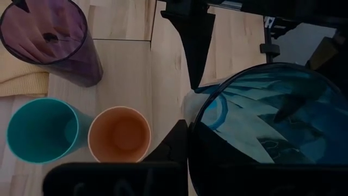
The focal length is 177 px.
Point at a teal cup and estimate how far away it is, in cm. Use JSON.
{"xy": [40, 130], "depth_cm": 24.4}
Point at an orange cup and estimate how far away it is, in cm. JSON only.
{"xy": [120, 135], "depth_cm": 33.3}
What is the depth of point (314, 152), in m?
0.116
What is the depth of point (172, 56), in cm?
43.7
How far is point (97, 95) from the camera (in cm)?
34.6
